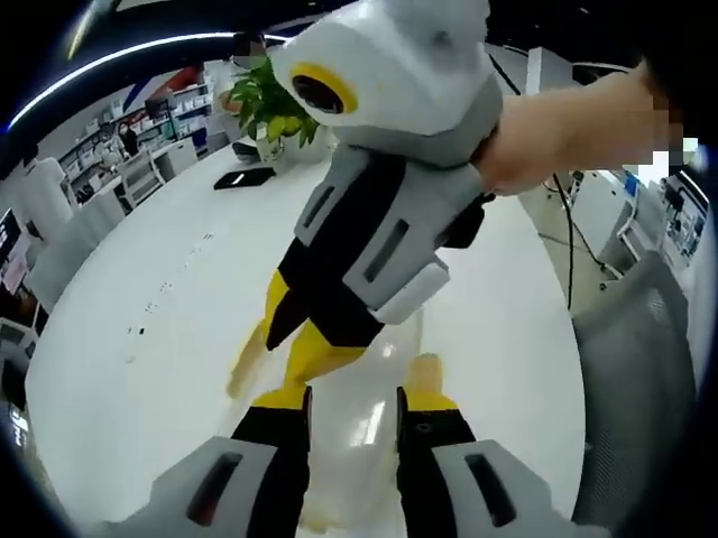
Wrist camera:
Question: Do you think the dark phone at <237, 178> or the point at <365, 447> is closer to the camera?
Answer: the point at <365, 447>

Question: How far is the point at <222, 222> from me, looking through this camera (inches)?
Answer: approximately 15.7 inches

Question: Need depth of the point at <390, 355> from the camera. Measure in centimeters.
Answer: approximately 22.0 centimeters

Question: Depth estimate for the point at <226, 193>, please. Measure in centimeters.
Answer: approximately 49.6 centimeters

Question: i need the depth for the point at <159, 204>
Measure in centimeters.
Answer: approximately 52.7 centimeters

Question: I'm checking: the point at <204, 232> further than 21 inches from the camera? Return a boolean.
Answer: false

